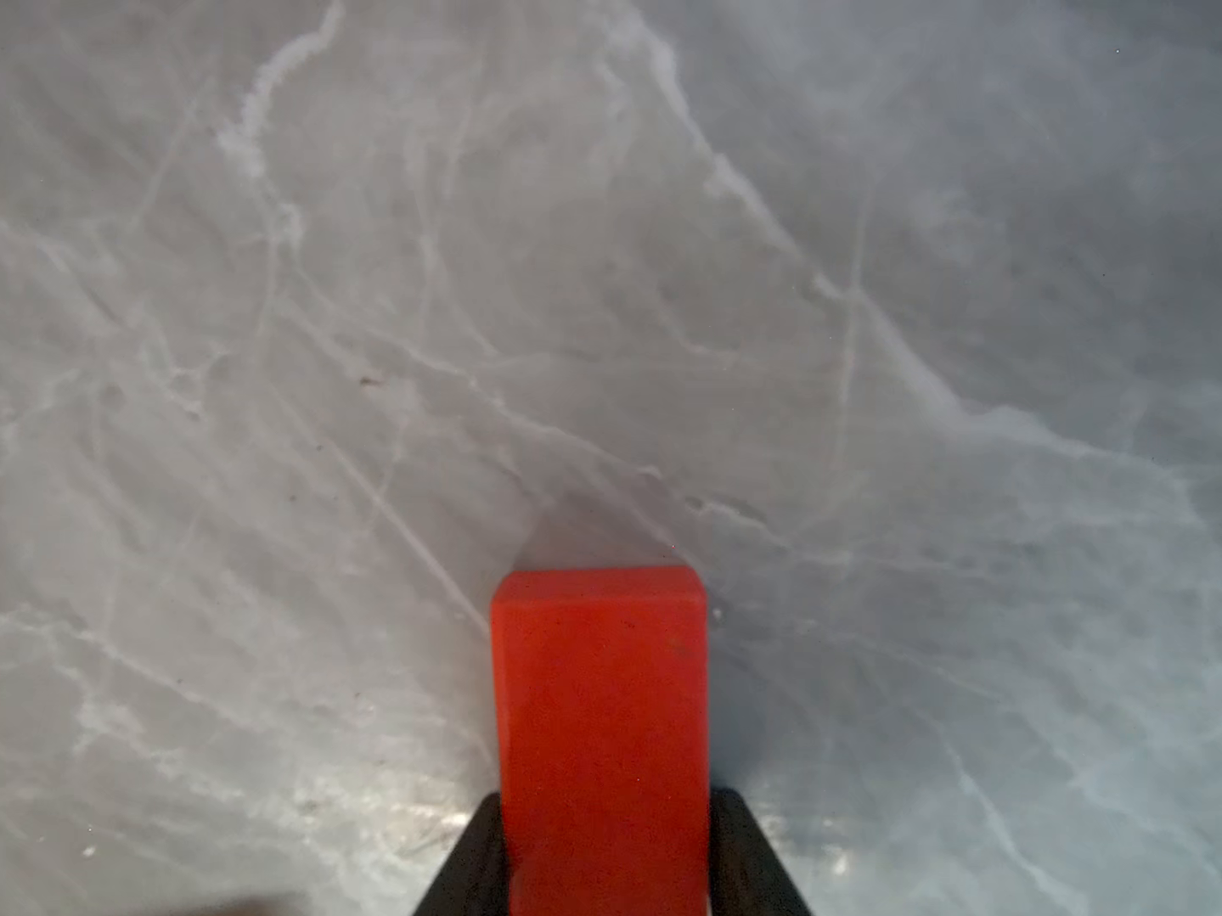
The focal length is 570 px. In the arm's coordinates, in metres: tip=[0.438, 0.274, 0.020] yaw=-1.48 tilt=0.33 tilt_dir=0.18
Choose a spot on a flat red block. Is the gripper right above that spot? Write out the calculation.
Flat red block: pixel (602, 705)
Going straight down, the gripper lands at: (607, 821)
Gap right in the image ≈ -0.001 m
Gap up in the image ≈ 0.024 m
Image right, in the arm's axes = (cos(yaw), sin(yaw)) = (cos(-1.48), sin(-1.48)) = (0.091, -0.996)
Image up, in the arm's axes = (-sin(yaw), cos(yaw)) = (0.996, 0.091)
Move = gap right × image right + gap up × image up = -0.001 × (0.091, -0.996) + 0.024 × (0.996, 0.091) = (0.024, 0.003) m
Target = tip + move = (0.438, 0.274) + (0.024, 0.003) = (0.462, 0.277) m
Length of the move = √(0.024² + 0.003²) = 0.024 m
Lined up (within 0.02 m)? 0.024 ≥ 0.02, so no
